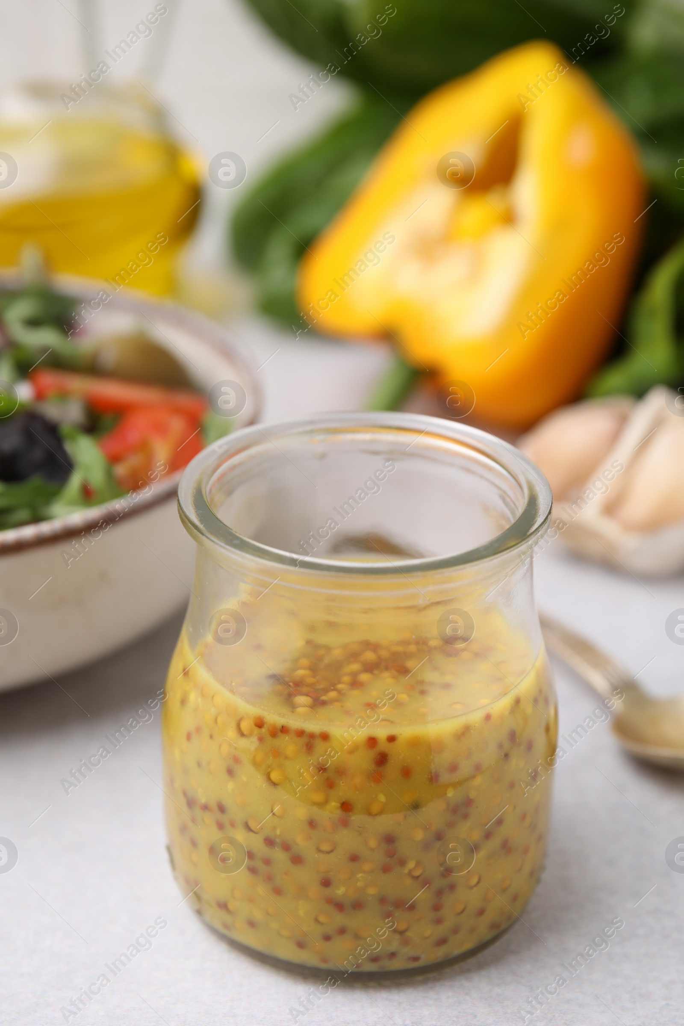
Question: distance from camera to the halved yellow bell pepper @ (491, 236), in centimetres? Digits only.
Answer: 42.2

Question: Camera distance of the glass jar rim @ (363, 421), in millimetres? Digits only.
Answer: 293

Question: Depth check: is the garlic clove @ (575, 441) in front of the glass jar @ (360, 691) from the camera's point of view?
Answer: No.

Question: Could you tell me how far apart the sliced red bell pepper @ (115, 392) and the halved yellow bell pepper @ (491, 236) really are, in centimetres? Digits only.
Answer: 11.2

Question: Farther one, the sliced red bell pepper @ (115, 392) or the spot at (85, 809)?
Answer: sliced red bell pepper @ (115, 392)

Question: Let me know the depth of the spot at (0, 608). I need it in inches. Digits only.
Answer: 12.1

